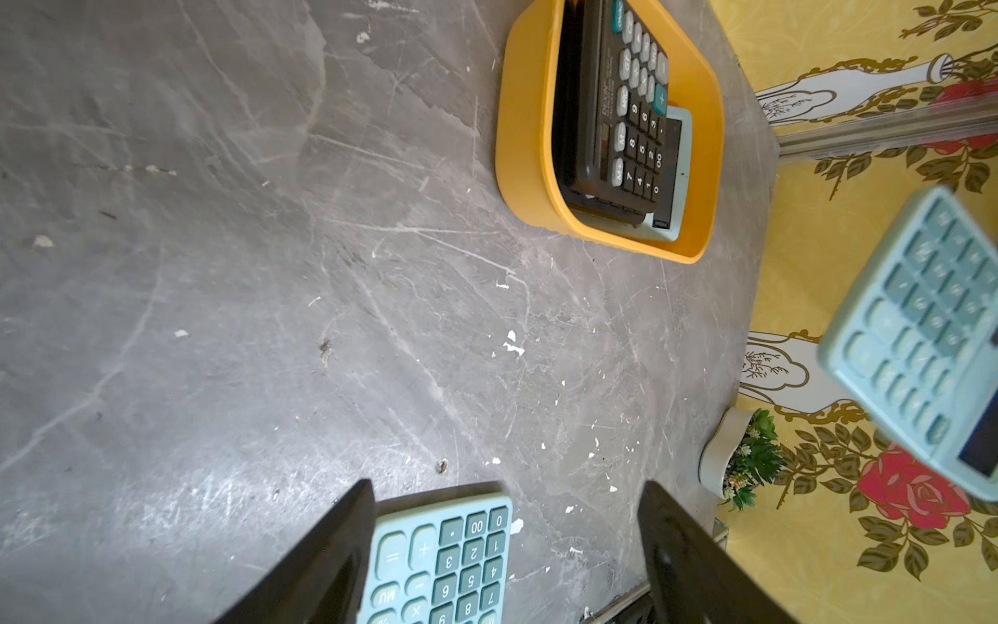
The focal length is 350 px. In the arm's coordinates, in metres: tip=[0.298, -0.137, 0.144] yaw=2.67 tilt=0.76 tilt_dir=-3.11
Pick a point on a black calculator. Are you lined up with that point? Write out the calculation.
Black calculator: pixel (611, 146)
Spot straight below the gripper: (347, 371)
Offset right in the image ≈ 0.151 m
Offset up in the image ≈ 0.127 m
Image right, in the arm's axes = (cos(yaw), sin(yaw)) = (cos(2.67), sin(2.67)) = (-0.891, 0.454)
Image up, in the arm's axes = (-sin(yaw), cos(yaw)) = (-0.454, -0.891)
Move = offset right × image right + offset up × image up = 0.151 × (-0.891, 0.454) + 0.127 × (-0.454, -0.891) = (-0.192, -0.045) m
Target = tip + move = (0.298, -0.137) + (-0.192, -0.045) = (0.106, -0.182) m
Distance to move = √((-0.192)² + (-0.045)²) = 0.197 m
Lined up (within 0.02 m)? 0.197 ≥ 0.02, so no
